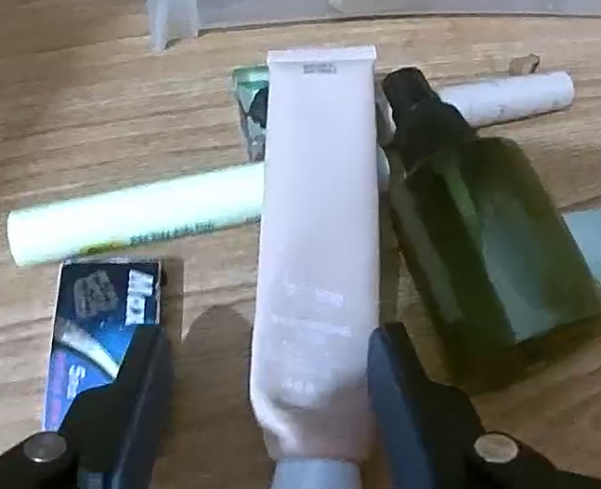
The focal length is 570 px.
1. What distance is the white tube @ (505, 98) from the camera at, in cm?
18.8cm
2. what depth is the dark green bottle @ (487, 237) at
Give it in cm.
12.6cm
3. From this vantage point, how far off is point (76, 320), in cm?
13.3cm
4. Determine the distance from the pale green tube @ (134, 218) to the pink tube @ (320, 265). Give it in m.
0.052m
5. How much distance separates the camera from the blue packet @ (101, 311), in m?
0.135m
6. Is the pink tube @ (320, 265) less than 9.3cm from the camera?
no
